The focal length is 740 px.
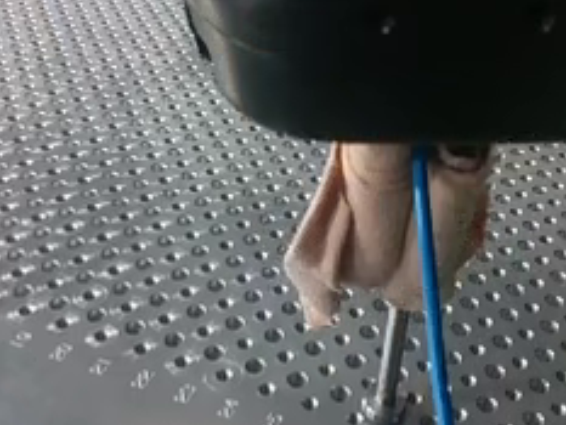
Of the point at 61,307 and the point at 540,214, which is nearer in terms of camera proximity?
the point at 61,307

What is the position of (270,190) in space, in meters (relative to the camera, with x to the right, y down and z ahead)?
(-0.007, -0.013, 0.441)

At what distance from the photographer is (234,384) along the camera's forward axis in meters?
0.318

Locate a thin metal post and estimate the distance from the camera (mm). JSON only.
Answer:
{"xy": [392, 365], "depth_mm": 287}

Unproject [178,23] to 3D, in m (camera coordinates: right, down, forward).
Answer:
(-0.087, -0.159, 0.634)

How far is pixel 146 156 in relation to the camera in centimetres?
46.3

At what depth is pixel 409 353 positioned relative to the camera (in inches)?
13.11

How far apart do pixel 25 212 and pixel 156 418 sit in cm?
16.3

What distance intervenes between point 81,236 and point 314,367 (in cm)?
14.9

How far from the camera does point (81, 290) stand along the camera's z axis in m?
0.365

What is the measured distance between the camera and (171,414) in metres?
0.305

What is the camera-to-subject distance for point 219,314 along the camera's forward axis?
0.353 meters

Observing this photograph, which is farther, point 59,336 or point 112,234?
point 112,234

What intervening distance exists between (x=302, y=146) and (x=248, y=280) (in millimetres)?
131

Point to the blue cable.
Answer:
(428, 309)

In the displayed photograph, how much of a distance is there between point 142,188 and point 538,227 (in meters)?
0.229

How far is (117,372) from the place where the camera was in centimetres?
32.4

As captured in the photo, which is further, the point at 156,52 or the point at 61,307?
the point at 156,52

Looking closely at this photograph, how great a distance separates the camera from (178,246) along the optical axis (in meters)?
0.393
